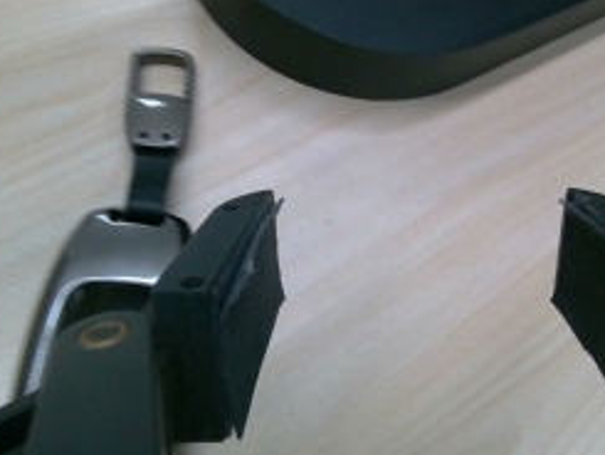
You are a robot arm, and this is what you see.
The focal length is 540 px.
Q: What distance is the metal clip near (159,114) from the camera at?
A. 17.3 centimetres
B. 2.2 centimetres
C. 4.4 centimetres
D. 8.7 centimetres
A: A
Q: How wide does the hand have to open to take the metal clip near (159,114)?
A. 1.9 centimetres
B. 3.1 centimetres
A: A
